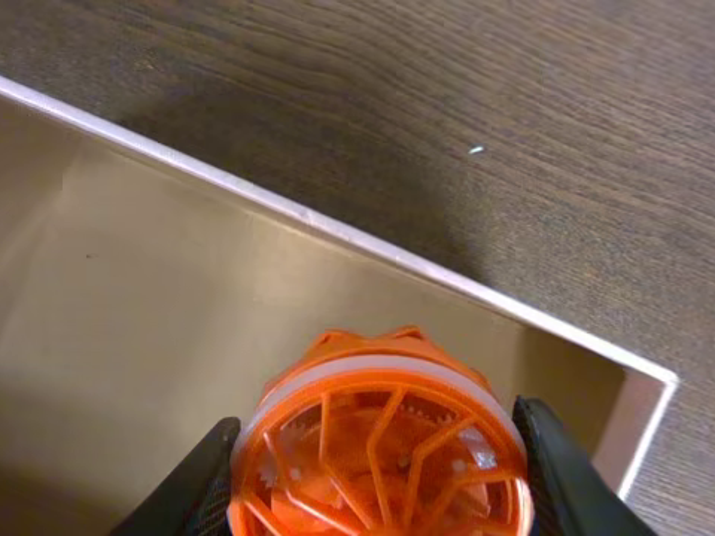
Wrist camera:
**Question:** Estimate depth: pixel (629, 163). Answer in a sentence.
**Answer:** The depth of pixel (629, 163) is 20.4 centimetres.

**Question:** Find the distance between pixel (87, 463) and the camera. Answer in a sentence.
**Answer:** From the viewpoint of this photo, pixel (87, 463) is 19.3 centimetres away.

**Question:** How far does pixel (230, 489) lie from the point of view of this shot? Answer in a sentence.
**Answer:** The estimated depth of pixel (230, 489) from the camera is 8.0 centimetres.

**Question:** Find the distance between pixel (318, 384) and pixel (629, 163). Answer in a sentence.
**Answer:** The segment joining pixel (318, 384) and pixel (629, 163) has a length of 18.3 centimetres.

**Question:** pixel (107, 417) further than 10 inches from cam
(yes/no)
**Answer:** no

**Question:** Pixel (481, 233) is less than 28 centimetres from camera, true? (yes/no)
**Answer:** yes

